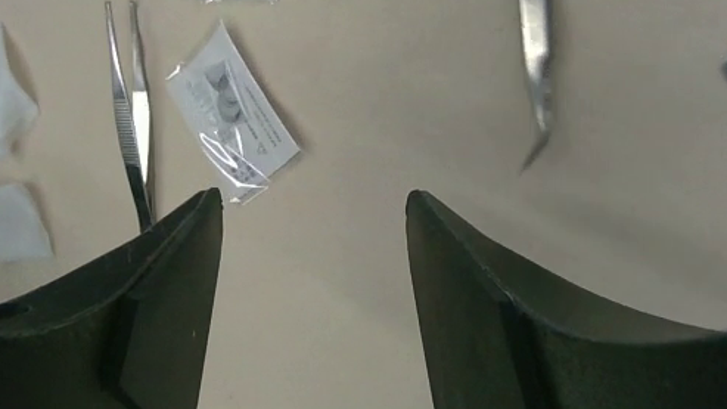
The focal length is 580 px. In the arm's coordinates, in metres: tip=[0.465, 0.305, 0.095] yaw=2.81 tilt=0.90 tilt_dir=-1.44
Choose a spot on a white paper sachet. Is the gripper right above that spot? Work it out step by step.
White paper sachet: at (3, 99)
Where the gripper would land: (420, 161)
Gap right in the picture ≈ -0.247 m
Gap up in the picture ≈ 0.019 m
Picture right, in the arm's axes = (cos(yaw), sin(yaw)) = (cos(2.81), sin(2.81)) = (-0.946, 0.326)
Picture up, in the arm's axes = (-sin(yaw), cos(yaw)) = (-0.326, -0.946)
Move = gap right × picture right + gap up × picture up = -0.247 × (-0.946, 0.326) + 0.019 × (-0.326, -0.946) = (0.227, -0.098) m
Target = tip + move = (0.465, 0.305) + (0.227, -0.098) = (0.692, 0.207) m
Distance to move = √(0.227² + (-0.098)²) = 0.247 m
Lined up (within 0.02 m)? 0.247 ≥ 0.02, so no
